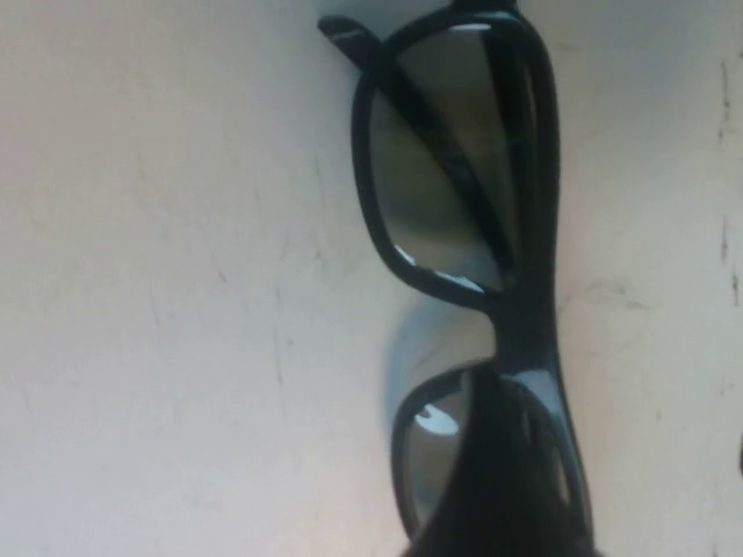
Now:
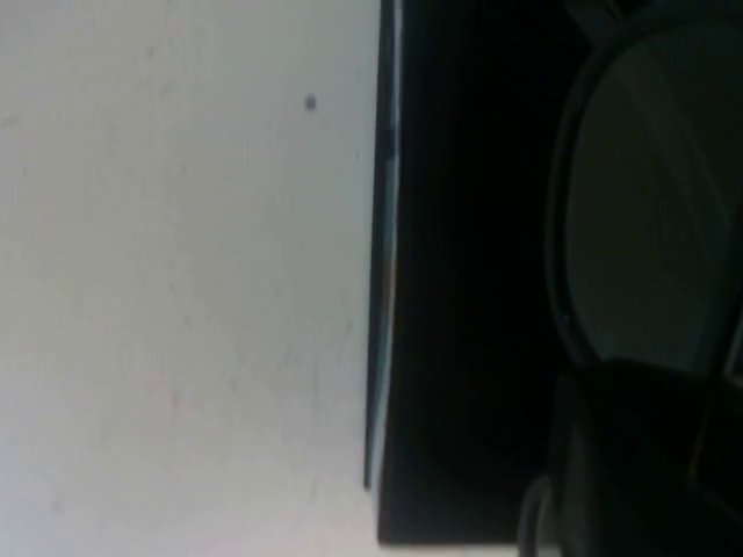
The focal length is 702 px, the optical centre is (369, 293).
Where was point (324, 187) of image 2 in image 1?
out of view
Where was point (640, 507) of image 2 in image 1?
on the gripper
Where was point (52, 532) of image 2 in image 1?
out of view
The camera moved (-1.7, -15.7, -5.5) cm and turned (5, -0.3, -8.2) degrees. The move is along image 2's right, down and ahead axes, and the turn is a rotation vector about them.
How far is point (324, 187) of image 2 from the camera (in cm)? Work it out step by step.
Same point in image 1: out of view, so can't triangulate
Depth ≈ 20.7 cm
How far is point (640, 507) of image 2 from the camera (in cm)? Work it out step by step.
Same point in image 1: it moves with the camera, so can't triangulate
Depth ≈ 7.5 cm
